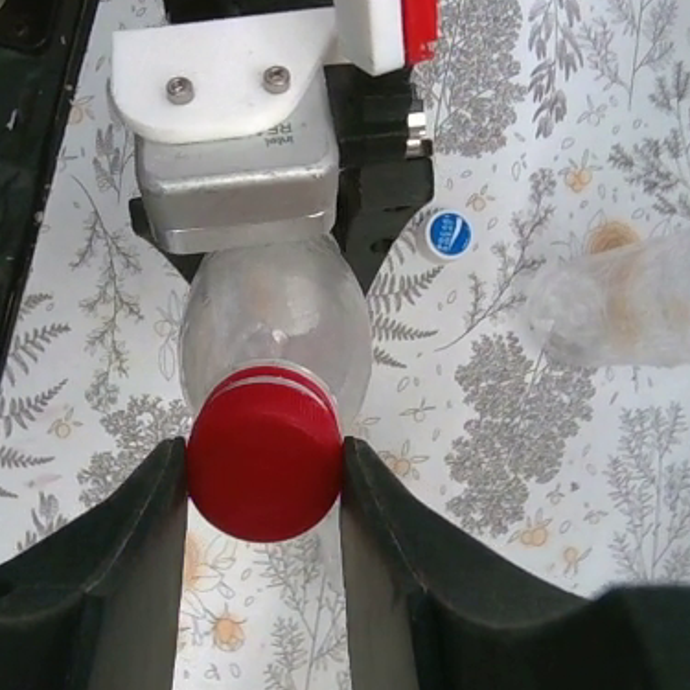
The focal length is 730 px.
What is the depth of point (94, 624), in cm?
6.8
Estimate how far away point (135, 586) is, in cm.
8.8
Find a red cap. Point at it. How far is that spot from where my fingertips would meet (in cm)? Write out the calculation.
Where the fingertips would meet: at (266, 456), depth: about 14.9 cm
Red cap: at (265, 460), depth: about 14.0 cm
Ahead = object depth - fingertip depth = 14.0 - 14.9 = -0.9 cm
Right of the fingertips: about 0.0 cm
Down from the fingertips: about 0.0 cm
Distance = sqrt(ahead^2 + right^2 + down^2) = sqrt((-0.9)^2 + 0.0^2 + 0.0^2) = 0.9 cm
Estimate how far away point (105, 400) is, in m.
0.400
